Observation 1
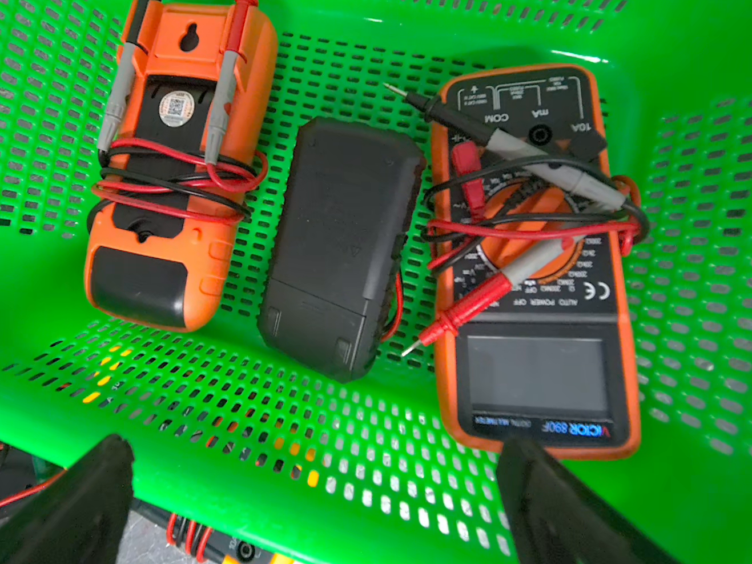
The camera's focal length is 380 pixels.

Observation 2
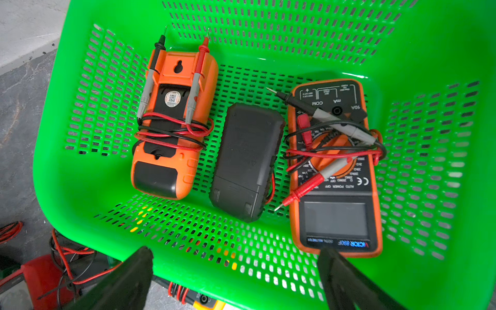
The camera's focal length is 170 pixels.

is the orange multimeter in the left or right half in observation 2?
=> Left
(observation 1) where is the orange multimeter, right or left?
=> Left
